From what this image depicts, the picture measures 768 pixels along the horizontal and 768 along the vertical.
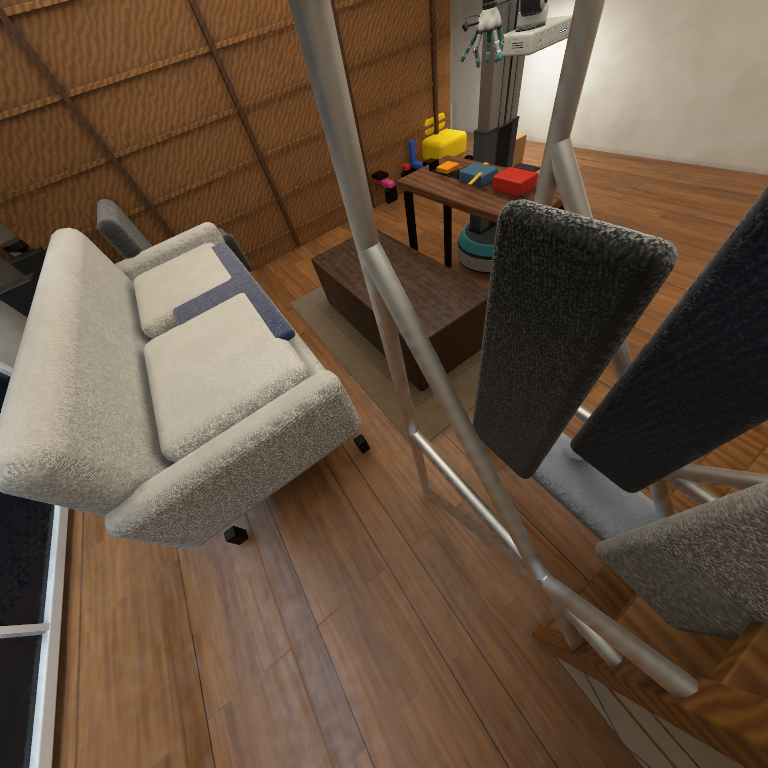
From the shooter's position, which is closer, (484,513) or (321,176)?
(484,513)

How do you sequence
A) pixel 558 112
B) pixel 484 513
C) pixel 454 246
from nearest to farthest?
1. pixel 558 112
2. pixel 484 513
3. pixel 454 246

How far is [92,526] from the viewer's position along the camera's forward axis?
177.2 centimetres

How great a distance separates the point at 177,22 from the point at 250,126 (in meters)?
0.640

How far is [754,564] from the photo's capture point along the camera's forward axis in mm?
380

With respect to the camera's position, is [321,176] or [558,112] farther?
[321,176]

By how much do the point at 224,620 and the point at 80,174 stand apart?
317.5 centimetres

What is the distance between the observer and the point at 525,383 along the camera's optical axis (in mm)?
562

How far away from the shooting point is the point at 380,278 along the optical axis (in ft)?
1.487

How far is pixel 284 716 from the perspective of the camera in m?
1.134

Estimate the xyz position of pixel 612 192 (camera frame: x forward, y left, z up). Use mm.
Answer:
(2835, -2235, 1873)

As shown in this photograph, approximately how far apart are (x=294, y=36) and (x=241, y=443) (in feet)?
10.917

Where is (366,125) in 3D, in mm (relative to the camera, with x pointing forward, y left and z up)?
(3028, 183, 2701)

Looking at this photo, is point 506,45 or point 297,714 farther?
point 506,45

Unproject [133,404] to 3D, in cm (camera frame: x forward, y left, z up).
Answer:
(120.0, 103.7, -8.5)

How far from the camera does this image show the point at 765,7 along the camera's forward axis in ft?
7.024

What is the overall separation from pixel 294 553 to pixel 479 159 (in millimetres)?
2709

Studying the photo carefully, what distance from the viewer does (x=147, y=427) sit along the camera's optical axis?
1.188m

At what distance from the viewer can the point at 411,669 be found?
45.04 inches

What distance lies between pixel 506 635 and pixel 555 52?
5315mm

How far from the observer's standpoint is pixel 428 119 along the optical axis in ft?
10.973

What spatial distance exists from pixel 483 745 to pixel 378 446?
119.8cm

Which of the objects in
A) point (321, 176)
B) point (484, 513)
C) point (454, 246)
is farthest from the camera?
point (321, 176)
